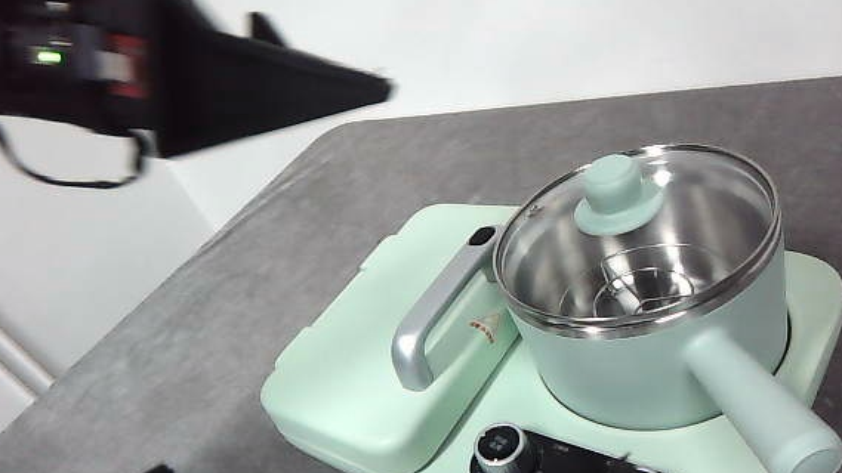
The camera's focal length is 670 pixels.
How wide do my fingers need to spread to hold the lid near (642, 238)?
a. 3.8 inches
b. 2.7 inches
a
